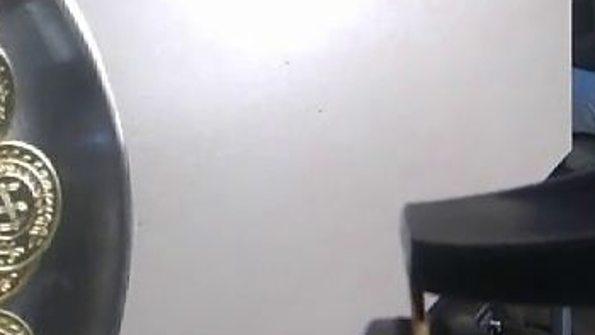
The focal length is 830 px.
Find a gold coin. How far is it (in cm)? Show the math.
Location: (4, 211)
Edge pixels: (4, 141), (4, 271)
Size in the image = 271 − 141 = 130 px
Physical size ≈ 3.4 cm
Distance = focal length × physical size ÷ size in the image = 830 × 3.4 ÷ 130 = 21.7 cm
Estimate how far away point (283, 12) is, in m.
0.351
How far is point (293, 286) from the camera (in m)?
0.367
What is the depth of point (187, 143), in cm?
29.6
